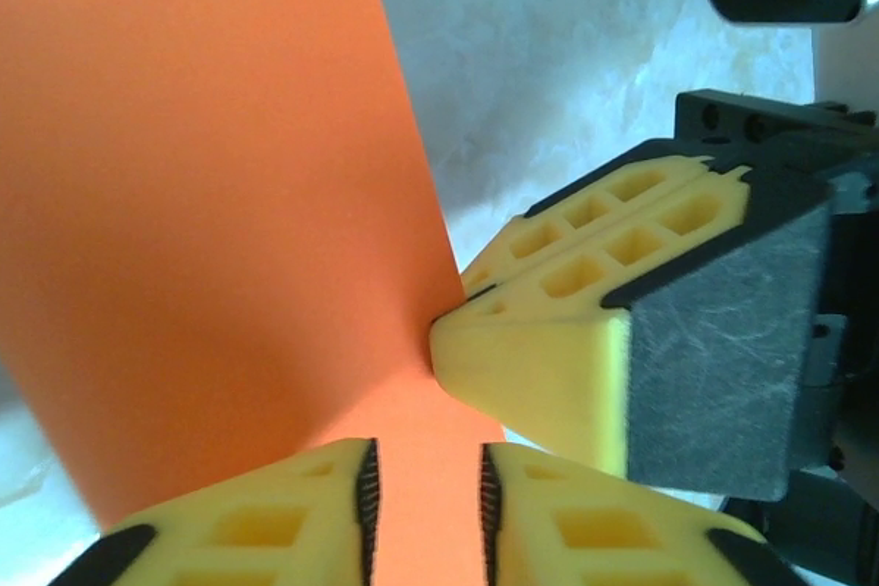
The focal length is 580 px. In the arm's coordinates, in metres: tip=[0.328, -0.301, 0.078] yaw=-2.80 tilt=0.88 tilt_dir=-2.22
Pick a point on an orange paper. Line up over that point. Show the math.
Orange paper: pixel (201, 194)
Where the gripper would land: (346, 436)
Offset right in the picture ≈ -0.027 m
Offset up in the picture ≈ 0.044 m
Picture right, in the arm's axes = (cos(yaw), sin(yaw)) = (cos(-2.80), sin(-2.80)) = (-0.942, -0.335)
Picture up, in the arm's axes = (-sin(yaw), cos(yaw)) = (0.335, -0.942)
Move = offset right × picture right + offset up × picture up = -0.027 × (-0.942, -0.335) + 0.044 × (0.335, -0.942) = (0.040, -0.032) m
Target = tip + move = (0.328, -0.301) + (0.040, -0.032) = (0.368, -0.333) m
Distance to move = √(0.040² + (-0.032)²) = 0.051 m
Lined up to begin with (within 0.02 m)? 0.051 ≥ 0.02, so no
